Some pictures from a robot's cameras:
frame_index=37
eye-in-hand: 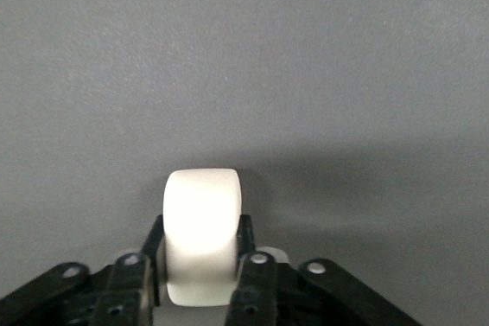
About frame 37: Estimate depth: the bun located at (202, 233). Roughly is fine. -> 0.14m
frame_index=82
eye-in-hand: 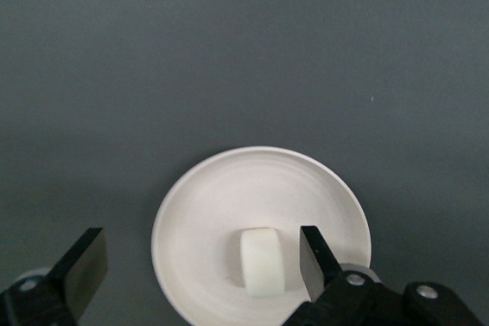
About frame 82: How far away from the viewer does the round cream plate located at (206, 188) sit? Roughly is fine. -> 0.31m
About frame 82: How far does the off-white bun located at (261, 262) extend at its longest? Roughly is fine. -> 0.06m
